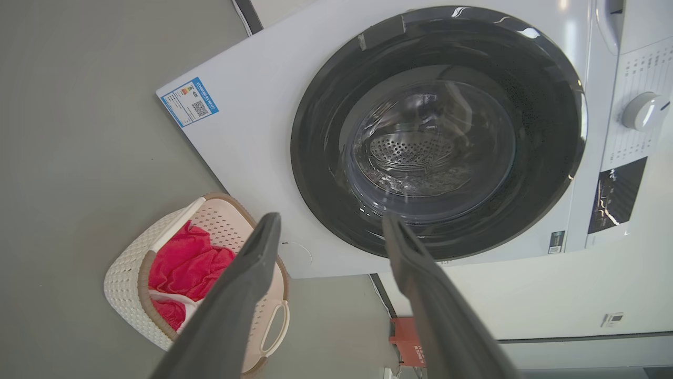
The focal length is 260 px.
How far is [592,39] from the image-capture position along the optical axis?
0.291 m

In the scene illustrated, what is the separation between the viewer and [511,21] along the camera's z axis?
0.282 m

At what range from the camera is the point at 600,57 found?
0.299 meters

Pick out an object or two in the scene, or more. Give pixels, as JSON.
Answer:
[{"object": "basket", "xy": [123, 276]}, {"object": "small red box", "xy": [406, 337]}]
